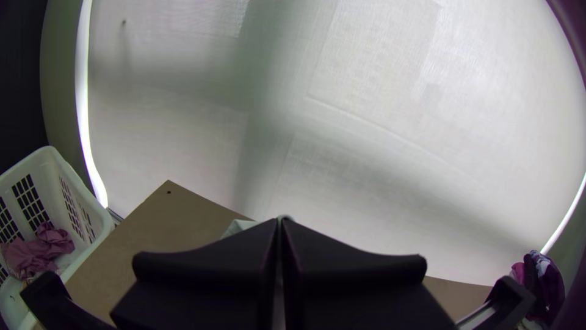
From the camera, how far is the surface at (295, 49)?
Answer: 25.3 cm
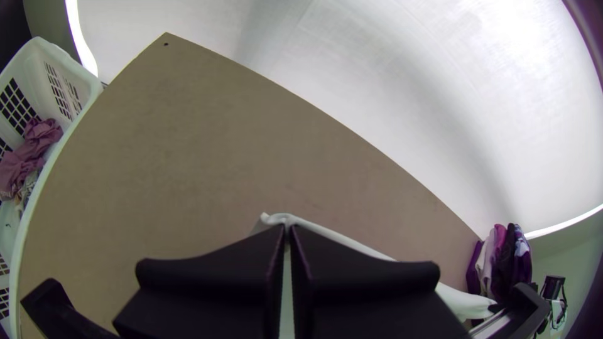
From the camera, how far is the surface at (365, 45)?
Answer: 26.4 cm
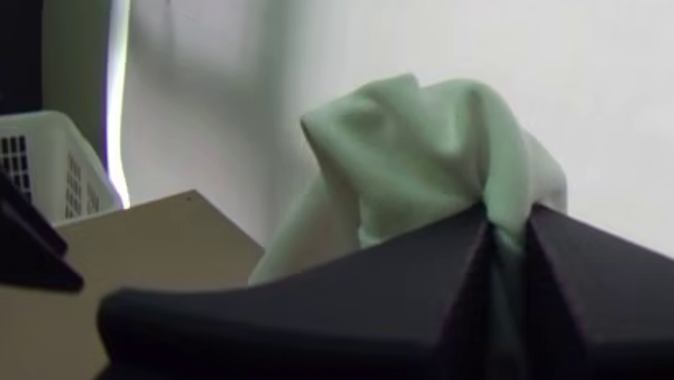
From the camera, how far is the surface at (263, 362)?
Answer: 4.5 cm
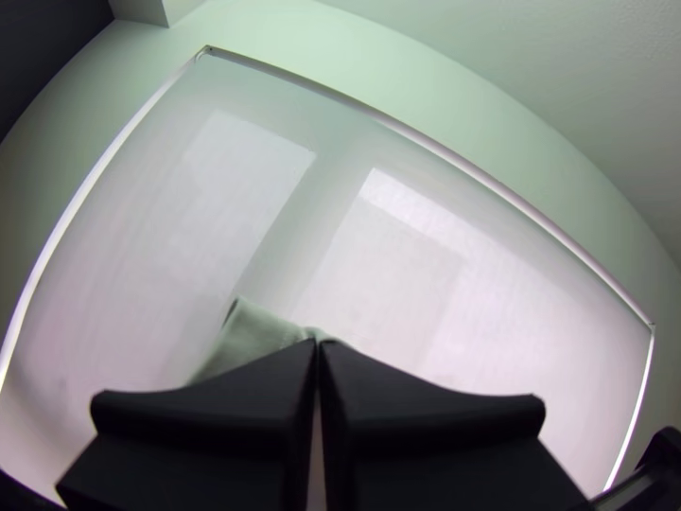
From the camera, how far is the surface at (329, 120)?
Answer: 79.8 cm
